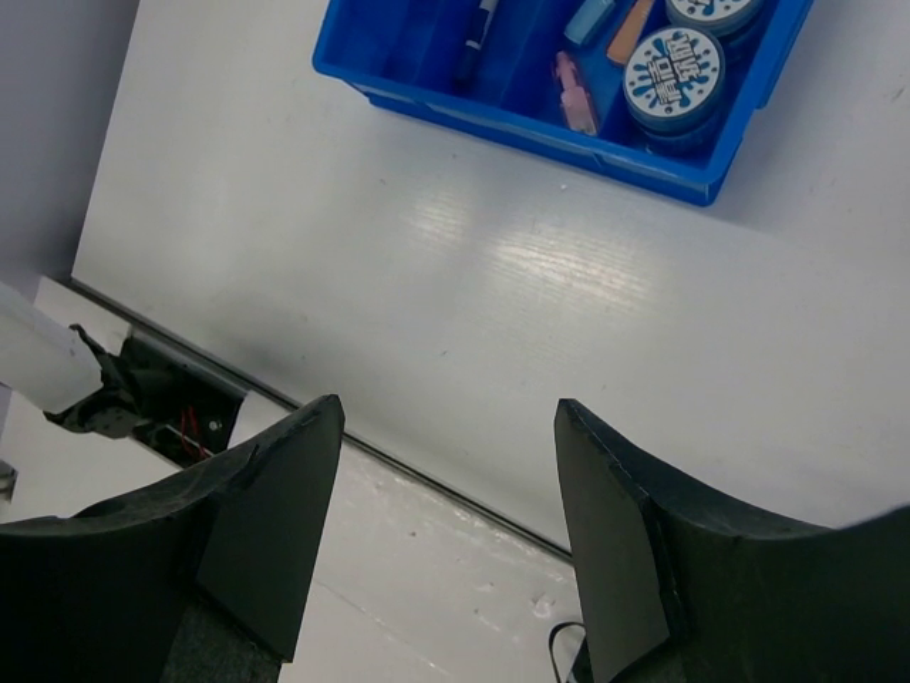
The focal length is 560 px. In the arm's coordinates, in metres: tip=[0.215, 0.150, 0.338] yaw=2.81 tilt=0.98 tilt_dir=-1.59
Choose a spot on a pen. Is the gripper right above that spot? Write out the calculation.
Pen: at (469, 57)
Going straight down, the gripper lands at: (632, 378)
Offset right in the image ~ -0.131 m
Offset up in the image ~ 0.279 m
Image right, in the arm's axes = (cos(yaw), sin(yaw)) = (cos(2.81), sin(2.81)) = (-0.946, 0.326)
Image up, in the arm's axes = (-sin(yaw), cos(yaw)) = (-0.326, -0.946)
Move = offset right * image right + offset up * image up = -0.131 * (-0.946, 0.326) + 0.279 * (-0.326, -0.946) = (0.033, -0.307) m
Target = tip + move = (0.215, 0.150) + (0.033, -0.307) = (0.248, -0.157) m
Distance to move = sqrt(0.033**2 + (-0.307)**2) = 0.309 m
Lined up (within 0.02 m)? 0.309 >= 0.02, so no
